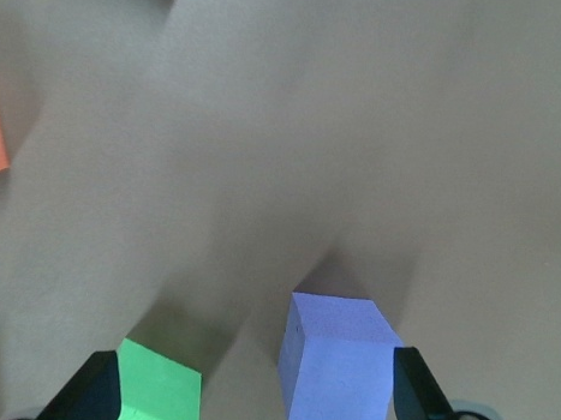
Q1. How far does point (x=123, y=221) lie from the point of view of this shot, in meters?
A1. 0.298m

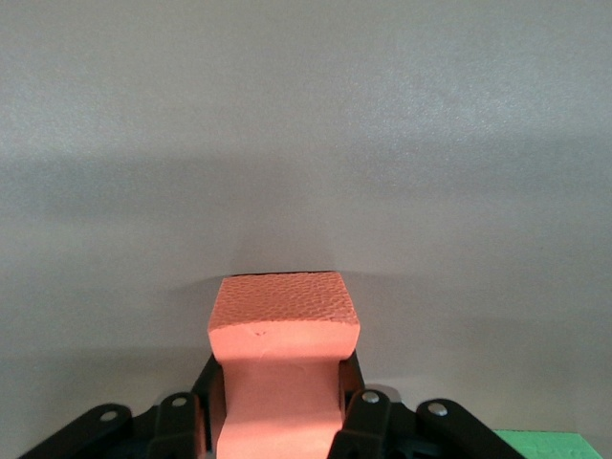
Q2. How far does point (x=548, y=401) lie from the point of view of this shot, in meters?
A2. 0.226m

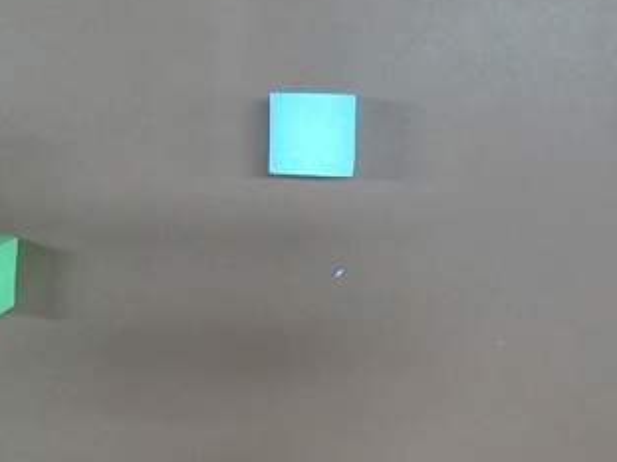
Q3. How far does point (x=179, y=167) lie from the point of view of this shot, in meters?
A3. 0.628m

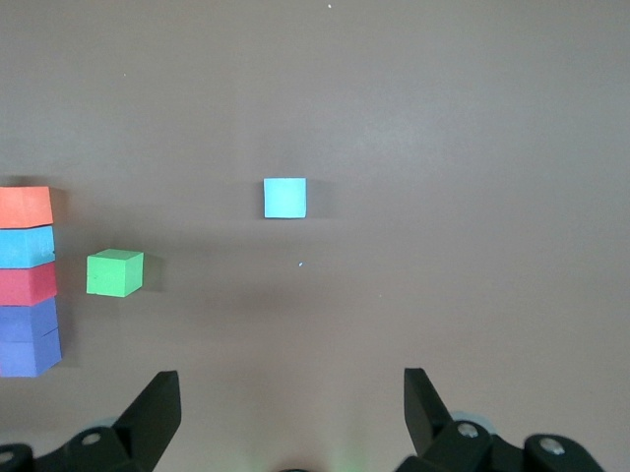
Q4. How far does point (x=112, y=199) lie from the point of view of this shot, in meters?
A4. 0.628m

